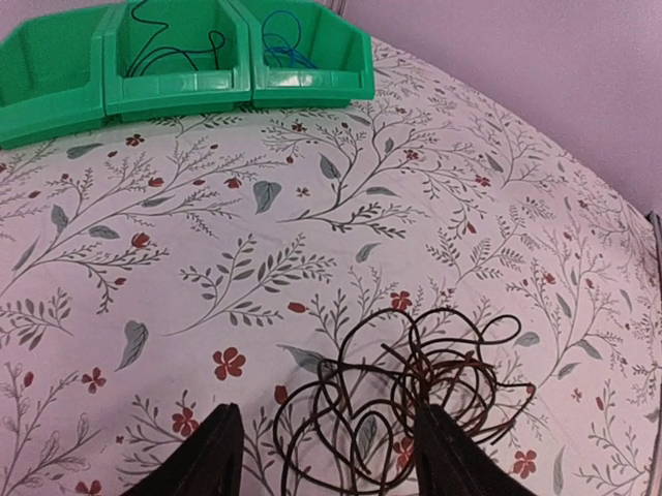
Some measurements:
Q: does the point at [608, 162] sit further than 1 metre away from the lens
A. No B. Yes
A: A
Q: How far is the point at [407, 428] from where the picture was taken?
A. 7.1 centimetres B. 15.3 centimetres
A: B
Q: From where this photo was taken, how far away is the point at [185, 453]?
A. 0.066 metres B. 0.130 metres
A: A
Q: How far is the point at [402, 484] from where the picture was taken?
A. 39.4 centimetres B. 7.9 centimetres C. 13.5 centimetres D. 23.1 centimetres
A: C
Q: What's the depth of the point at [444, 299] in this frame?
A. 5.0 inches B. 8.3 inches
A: B
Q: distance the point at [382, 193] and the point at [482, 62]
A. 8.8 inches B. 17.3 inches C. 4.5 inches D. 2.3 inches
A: B
